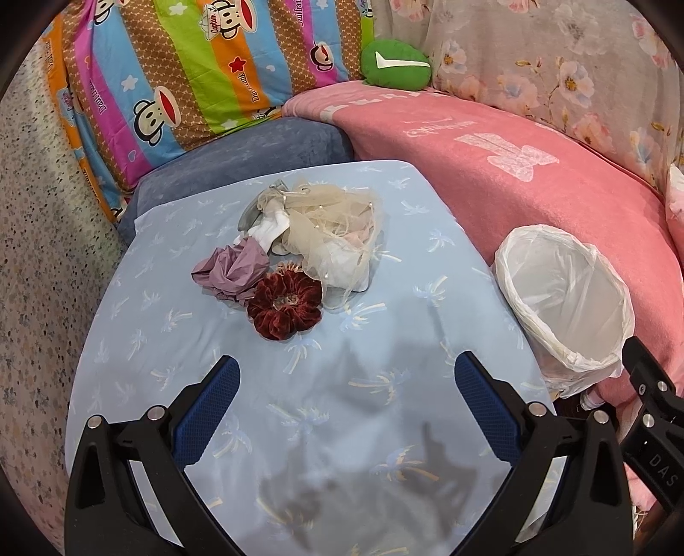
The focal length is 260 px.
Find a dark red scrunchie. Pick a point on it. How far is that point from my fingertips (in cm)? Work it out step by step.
Where the fingertips would meet: at (347, 348), depth ≈ 13.1 cm
Dark red scrunchie: at (283, 306), depth ≈ 28.7 cm
Forward = object depth - fingertip depth = 28.7 - 13.1 = 15.6 cm
Right of the fingertips ≈ -7.1 cm
Down from the fingertips ≈ -0.5 cm
Total distance = √(forward² + right² + down²) = √(15.6² + (-7.1)² + (-0.5)²) = 17.1 cm
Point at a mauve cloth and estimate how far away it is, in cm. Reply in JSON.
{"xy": [234, 269], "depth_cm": 28.0}
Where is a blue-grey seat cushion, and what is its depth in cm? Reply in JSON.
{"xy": [283, 143], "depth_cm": 72.7}
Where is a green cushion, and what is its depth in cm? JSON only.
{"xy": [383, 68], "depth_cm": 94.5}
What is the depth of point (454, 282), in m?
0.31
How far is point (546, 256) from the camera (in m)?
0.36
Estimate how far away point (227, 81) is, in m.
0.70
